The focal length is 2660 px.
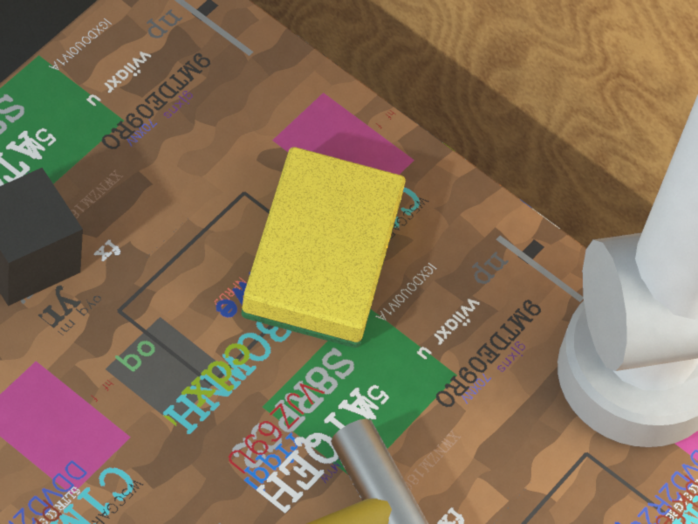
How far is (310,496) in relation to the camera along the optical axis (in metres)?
1.53

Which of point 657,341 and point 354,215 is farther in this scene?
point 354,215

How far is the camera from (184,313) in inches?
62.21

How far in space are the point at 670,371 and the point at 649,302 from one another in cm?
7.4

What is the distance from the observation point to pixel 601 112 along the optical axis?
168.8 centimetres

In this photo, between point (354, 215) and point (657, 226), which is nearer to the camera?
point (657, 226)

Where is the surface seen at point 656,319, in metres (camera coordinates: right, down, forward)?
(0.170, 0.032, 1.473)

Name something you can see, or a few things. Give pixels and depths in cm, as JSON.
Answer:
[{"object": "sponge", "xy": [323, 247], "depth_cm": 158.5}]

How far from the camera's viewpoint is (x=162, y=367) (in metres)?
1.56

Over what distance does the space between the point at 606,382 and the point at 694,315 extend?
9.3cm

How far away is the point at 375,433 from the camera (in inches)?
60.10

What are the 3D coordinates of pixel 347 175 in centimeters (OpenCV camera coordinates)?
(-0.1, -5.2, 161.4)

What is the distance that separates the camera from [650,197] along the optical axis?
1.71 meters

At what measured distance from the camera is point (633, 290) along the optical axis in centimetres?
146.9

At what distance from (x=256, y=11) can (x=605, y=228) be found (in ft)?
0.91

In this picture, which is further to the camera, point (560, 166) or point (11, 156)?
point (560, 166)

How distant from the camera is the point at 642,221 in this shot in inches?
68.36

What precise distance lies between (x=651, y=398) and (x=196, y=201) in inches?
11.90
